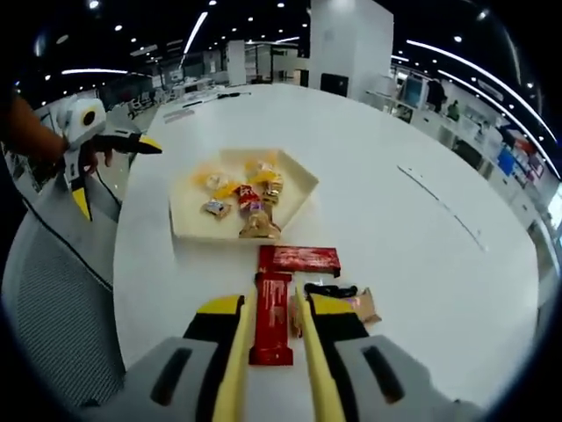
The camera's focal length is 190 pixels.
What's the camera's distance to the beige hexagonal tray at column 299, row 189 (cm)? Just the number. 27.0
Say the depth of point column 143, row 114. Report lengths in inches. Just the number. 160.3
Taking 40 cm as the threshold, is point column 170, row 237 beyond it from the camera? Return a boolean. False
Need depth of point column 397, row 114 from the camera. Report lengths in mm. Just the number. 2624
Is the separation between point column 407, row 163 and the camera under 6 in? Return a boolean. False
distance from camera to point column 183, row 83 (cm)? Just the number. 394.4
